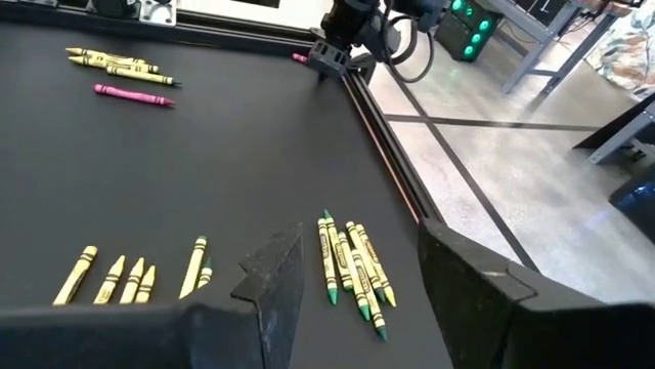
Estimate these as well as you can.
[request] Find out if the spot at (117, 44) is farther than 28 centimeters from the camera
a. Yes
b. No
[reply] a. Yes
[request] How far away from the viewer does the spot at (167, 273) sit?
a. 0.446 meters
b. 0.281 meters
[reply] b. 0.281 meters
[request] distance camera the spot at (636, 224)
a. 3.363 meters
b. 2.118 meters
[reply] b. 2.118 meters
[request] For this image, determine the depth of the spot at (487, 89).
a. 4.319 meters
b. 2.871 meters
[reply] b. 2.871 meters
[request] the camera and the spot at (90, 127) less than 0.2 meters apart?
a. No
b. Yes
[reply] a. No
